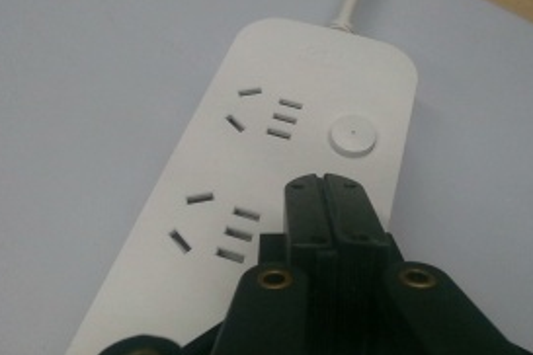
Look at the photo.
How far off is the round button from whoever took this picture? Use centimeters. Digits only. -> 13.1
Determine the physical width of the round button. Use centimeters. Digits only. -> 1.4
